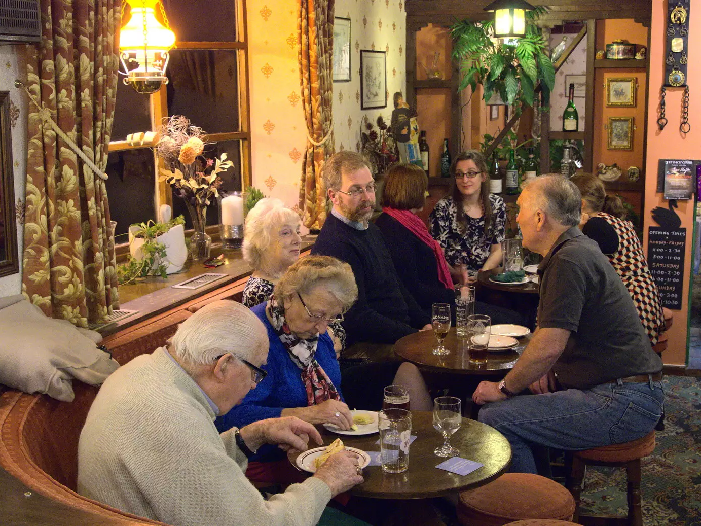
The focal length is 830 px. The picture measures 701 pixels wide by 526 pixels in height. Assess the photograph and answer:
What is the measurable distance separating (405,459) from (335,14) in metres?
4.04

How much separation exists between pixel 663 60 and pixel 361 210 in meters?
2.59

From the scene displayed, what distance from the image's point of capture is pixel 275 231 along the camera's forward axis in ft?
11.9

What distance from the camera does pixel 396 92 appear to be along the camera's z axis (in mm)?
7225

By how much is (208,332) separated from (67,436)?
83 centimetres

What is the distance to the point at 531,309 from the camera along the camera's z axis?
524 cm

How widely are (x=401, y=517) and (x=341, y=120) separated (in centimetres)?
377

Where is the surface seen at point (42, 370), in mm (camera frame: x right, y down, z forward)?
(-905, 316, 2449)

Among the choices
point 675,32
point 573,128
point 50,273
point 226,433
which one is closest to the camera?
point 226,433

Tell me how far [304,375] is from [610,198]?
265cm

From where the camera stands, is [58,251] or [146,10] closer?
[58,251]

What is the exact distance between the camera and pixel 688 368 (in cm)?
566

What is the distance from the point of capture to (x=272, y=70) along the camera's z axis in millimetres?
5341

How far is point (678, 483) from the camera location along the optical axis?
158 inches

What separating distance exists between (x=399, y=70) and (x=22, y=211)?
498 centimetres

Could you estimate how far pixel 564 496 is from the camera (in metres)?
2.74

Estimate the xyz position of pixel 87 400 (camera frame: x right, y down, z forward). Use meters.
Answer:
(-0.84, 0.44, 2.67)

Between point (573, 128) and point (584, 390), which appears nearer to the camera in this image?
point (584, 390)

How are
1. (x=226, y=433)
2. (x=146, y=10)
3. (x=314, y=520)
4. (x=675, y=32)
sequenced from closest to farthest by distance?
(x=314, y=520) < (x=226, y=433) < (x=146, y=10) < (x=675, y=32)

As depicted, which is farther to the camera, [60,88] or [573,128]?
[573,128]

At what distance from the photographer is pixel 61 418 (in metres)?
2.53

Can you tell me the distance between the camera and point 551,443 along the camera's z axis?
10.2 ft

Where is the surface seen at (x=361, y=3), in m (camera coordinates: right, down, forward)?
(0.08, -1.97, 6.27)
